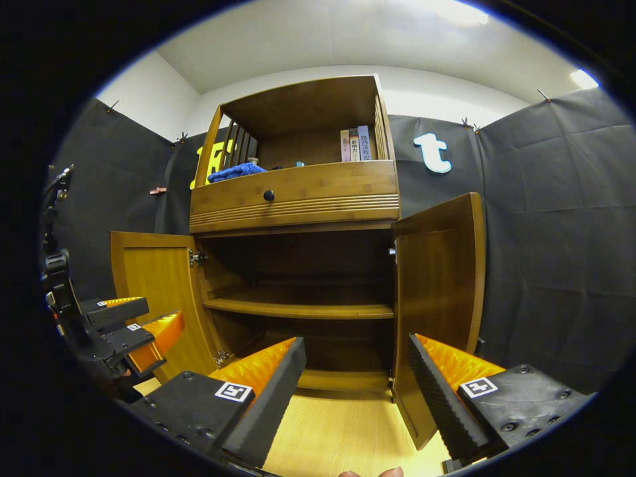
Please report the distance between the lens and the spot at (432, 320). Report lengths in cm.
22.1 cm
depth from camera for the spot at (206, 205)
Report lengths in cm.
51.8 cm
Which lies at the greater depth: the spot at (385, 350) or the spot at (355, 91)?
the spot at (385, 350)
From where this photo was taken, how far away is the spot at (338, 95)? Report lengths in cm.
60.0 cm
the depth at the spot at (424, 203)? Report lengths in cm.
93.2 cm
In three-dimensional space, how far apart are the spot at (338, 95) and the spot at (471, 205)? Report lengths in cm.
72.5 cm
